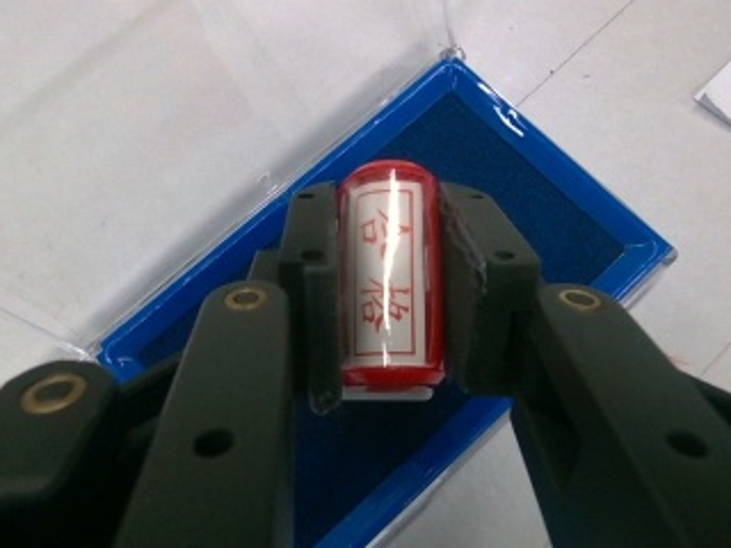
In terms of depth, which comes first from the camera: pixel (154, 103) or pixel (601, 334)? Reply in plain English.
The nearer to the camera, of pixel (154, 103) and pixel (601, 334), is pixel (601, 334).

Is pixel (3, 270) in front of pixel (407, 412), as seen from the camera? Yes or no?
no

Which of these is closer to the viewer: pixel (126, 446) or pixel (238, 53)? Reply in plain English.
The nearer to the camera, of pixel (126, 446) and pixel (238, 53), is pixel (126, 446).

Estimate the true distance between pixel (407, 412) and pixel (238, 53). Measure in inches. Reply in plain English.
The real-world distance between pixel (407, 412) and pixel (238, 53) is approximately 5.1 inches.

